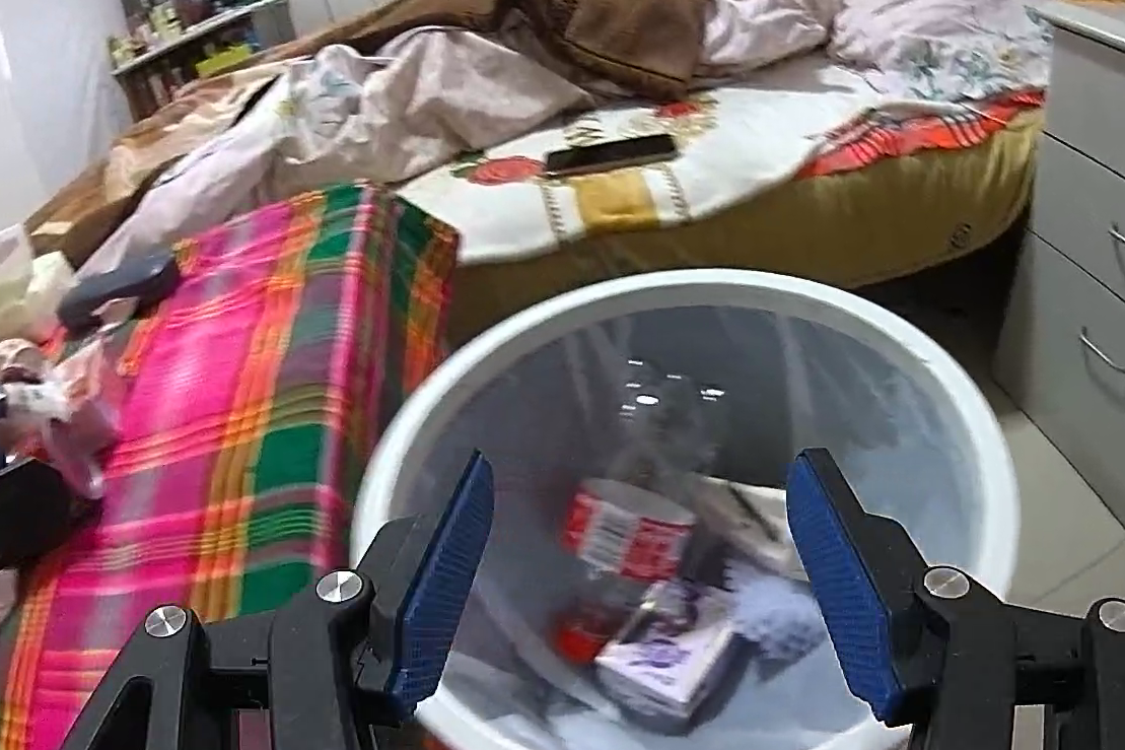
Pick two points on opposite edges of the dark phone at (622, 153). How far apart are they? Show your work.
Real size ~ 15.6 cm
Opposite edges: (545, 165), (677, 145)
Size in pixels = sqrt((677 - 545)**2 + (165 - 145)**2) = 134 px
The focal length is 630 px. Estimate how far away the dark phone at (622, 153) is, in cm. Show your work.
Depth = focal length * real size / size in pixels = 630 * 15.6 / 134 = 73.3 cm
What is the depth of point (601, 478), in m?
0.29
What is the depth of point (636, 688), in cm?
25.5
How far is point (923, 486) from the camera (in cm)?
23.0
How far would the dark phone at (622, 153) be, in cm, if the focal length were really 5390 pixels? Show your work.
Depth = focal length * real size / size in pixels = 5390 * 15.6 / 134 = 627.5 cm
